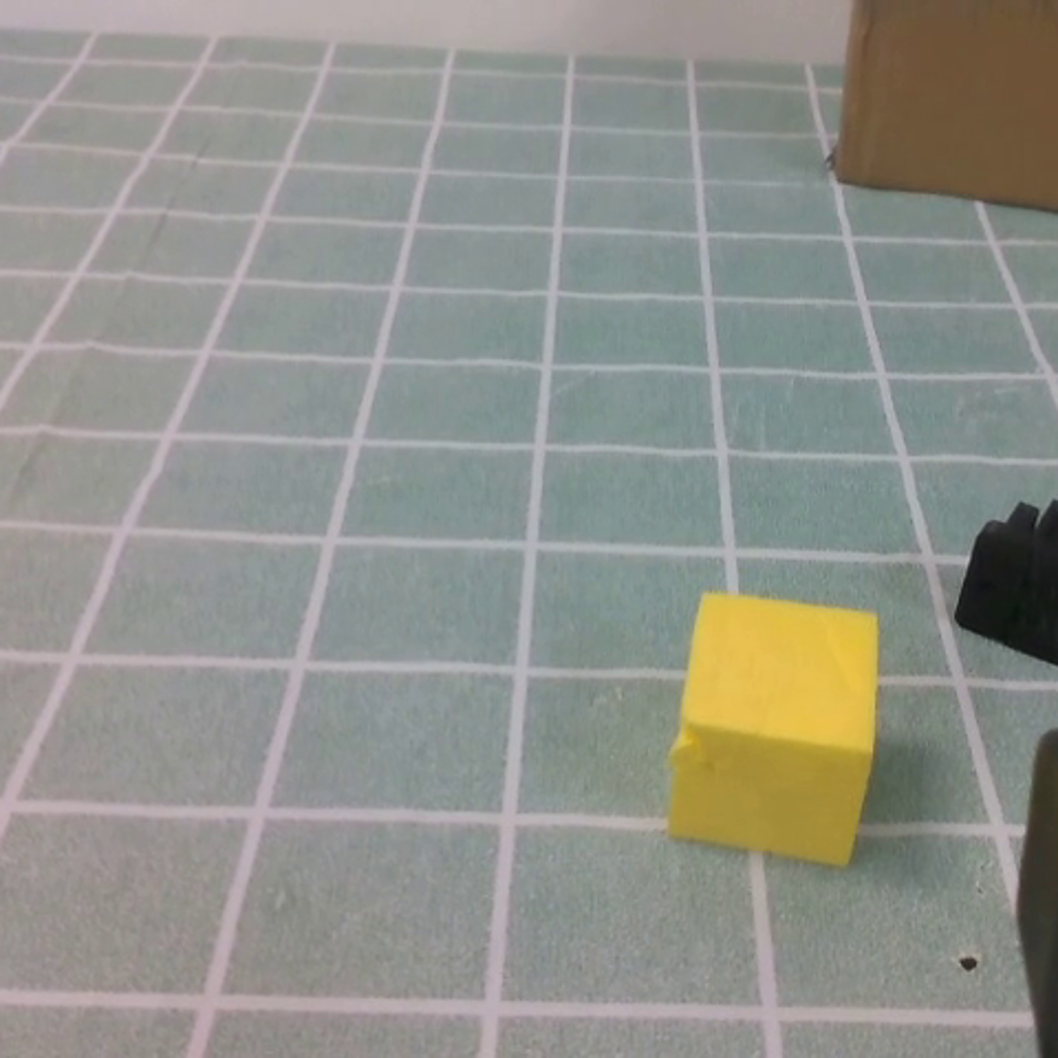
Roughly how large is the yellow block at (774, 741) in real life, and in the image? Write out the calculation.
Real size ≈ 4.8 cm
Opposite edges: (755, 850), (800, 603)
Size in pixels = √((800 - 755)² + (850 - 603)²) = 251 px
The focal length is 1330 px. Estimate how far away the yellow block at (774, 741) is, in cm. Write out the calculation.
Depth = focal length × real size / size in pixels = 1330 × 4.8 / 251 = 25.4 cm
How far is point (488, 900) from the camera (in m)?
0.249
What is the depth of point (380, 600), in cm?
30.8
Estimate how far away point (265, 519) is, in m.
0.329
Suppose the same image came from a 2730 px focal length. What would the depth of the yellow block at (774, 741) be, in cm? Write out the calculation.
Depth = focal length × real size / size in pixels = 2730 × 4.8 / 251 = 52.2 cm
